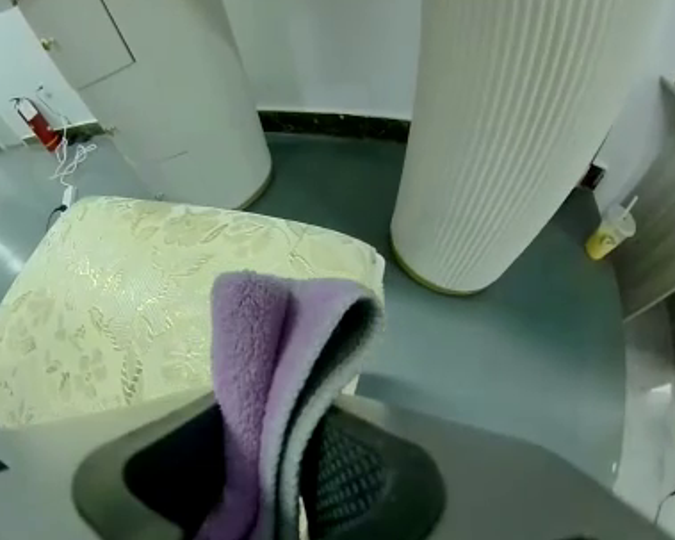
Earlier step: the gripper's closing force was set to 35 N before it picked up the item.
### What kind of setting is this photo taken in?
It is an indoor room with a smooth grey-green floor and pale walls.

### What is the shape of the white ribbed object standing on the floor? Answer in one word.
Cylindrical

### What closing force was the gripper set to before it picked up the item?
The gripper's closing force was set to 35 N.

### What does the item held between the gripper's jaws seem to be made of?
It seems to be made of soft, fluffy fabric.

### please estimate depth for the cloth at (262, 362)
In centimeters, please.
8.2cm

